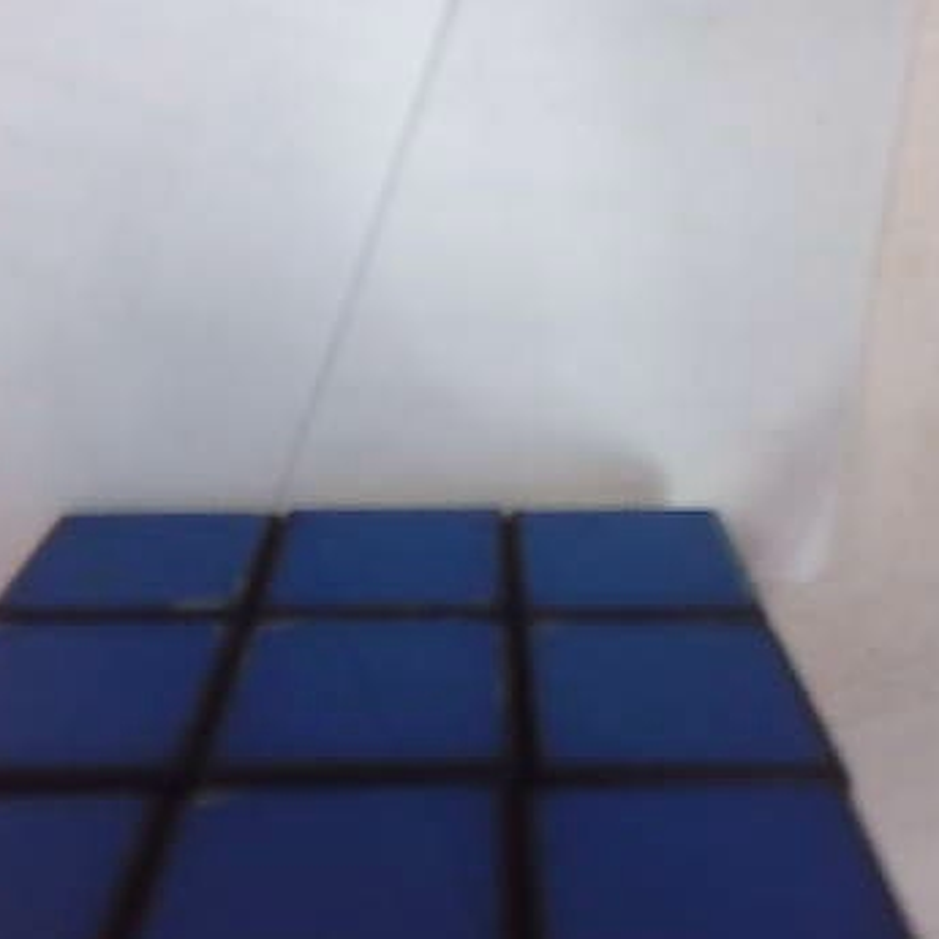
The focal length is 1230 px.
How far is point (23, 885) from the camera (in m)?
0.07
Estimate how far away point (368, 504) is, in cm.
10.8
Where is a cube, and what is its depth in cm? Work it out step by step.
Pixel: (311, 910)
Opposite edges: (148, 911), (502, 911)
Apparent span = 502 - 148 = 354 px
True span: about 1.8 cm
Distance = focal length * true span / apparent span = 1230 * 1.8 / 354 = 6.3 cm
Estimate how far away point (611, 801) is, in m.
0.07
